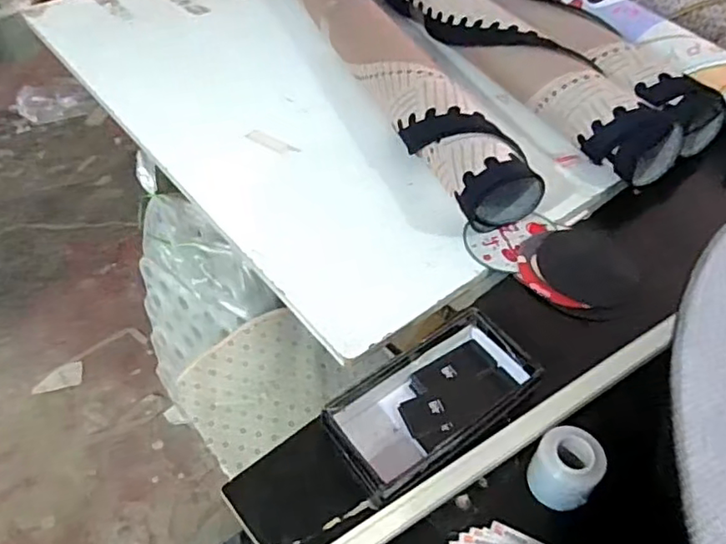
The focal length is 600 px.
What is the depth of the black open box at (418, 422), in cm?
64.0
